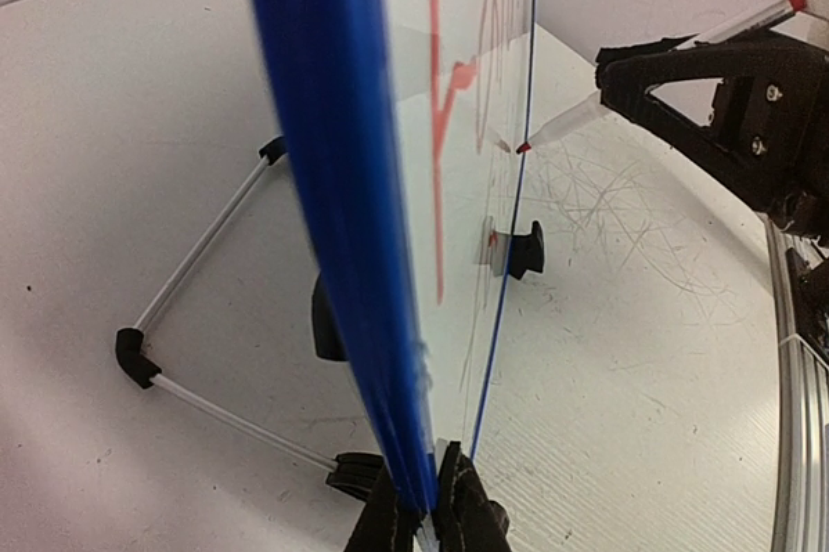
[request] Give me the side offset to the marker at x=772, y=11, measured from the fingertips.
[reply] Right 12.6 centimeters.
[request] In the approach direction, what's the distance between the fingertips and the marker at x=772, y=11?
[reply] 9.0 centimeters.
[request] Before grasping, in my camera's picture, do I need to go up or down to point straight at the marker at x=772, y=11?
[reply] Up.
